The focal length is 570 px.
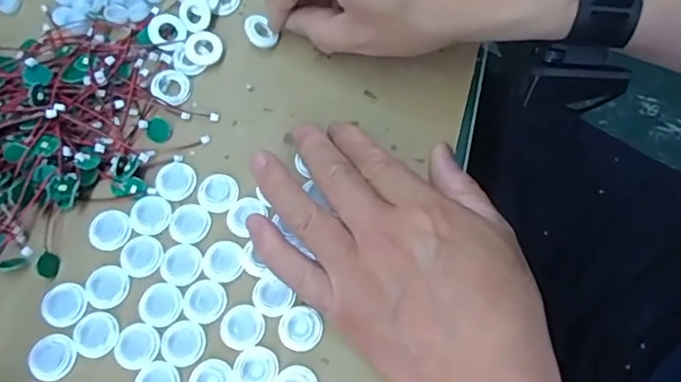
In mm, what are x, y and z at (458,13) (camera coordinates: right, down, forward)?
(63, -94, 295)

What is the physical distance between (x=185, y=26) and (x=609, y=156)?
0.382 metres

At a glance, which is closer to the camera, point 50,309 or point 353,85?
point 50,309

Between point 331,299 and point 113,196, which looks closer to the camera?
point 331,299

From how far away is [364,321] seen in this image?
0.935 feet

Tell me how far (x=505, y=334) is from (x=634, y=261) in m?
0.229

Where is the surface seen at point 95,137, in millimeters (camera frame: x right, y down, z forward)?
(-142, -32, 347)

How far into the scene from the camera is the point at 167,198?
342 millimetres

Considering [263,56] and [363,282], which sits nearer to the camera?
[363,282]

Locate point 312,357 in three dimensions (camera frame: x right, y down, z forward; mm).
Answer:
(-14, 88, 311)

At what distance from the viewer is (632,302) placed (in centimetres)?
42.8

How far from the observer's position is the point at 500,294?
0.907 ft

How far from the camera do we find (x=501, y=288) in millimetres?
277

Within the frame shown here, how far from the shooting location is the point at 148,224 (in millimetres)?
337

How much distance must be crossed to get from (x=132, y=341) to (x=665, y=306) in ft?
1.212

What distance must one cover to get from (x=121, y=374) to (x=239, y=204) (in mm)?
106

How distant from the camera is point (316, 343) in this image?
31.2 cm

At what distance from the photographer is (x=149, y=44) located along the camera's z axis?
1.215ft

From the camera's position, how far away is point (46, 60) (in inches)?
14.35

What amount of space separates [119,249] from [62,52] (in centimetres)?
13.4

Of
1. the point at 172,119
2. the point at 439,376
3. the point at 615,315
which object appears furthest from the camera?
the point at 615,315

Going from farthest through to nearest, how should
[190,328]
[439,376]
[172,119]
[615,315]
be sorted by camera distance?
1. [615,315]
2. [172,119]
3. [190,328]
4. [439,376]
